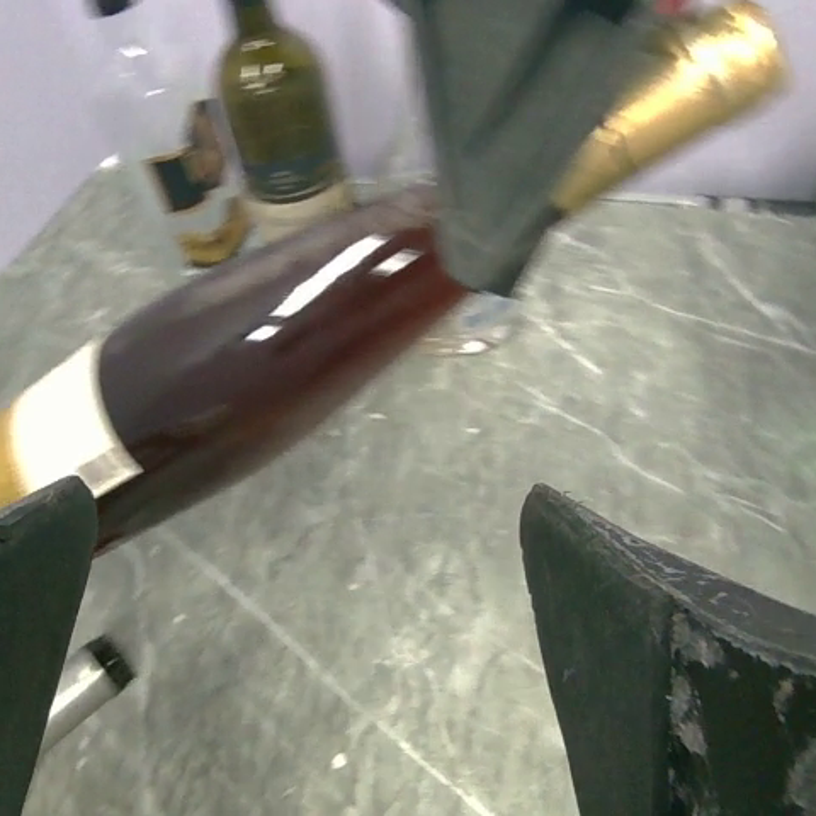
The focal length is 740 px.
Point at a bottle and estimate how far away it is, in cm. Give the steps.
Pixel: (274, 85)
Opposite edges: (229, 126), (327, 101)
Size in pixels = sqrt((327 - 229)^2 + (126 - 101)^2) = 101 px
True size ≈ 6.4 cm
Distance = focal length * true size / size in pixels = 740 * 6.4 / 101 = 46.9 cm
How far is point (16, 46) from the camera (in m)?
0.696
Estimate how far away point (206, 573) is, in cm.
46.4
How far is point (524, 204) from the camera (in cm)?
19.1
